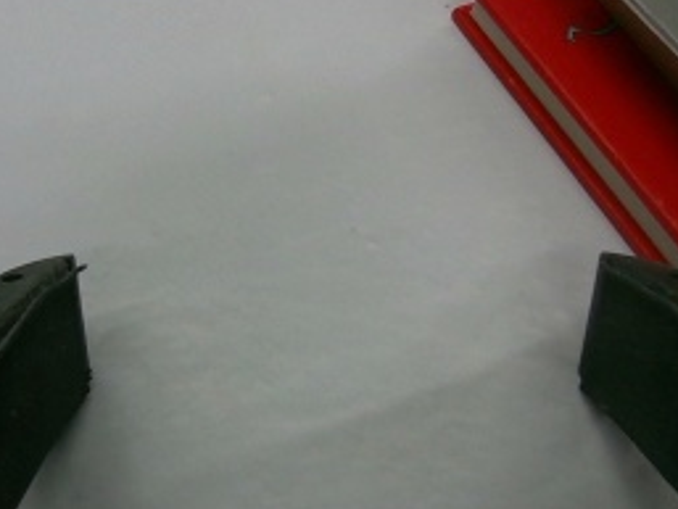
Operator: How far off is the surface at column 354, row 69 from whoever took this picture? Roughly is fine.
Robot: 5 in
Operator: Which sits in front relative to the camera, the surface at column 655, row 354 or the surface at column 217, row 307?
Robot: the surface at column 655, row 354
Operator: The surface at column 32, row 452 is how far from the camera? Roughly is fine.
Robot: 3 in
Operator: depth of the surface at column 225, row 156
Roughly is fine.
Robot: 5 in
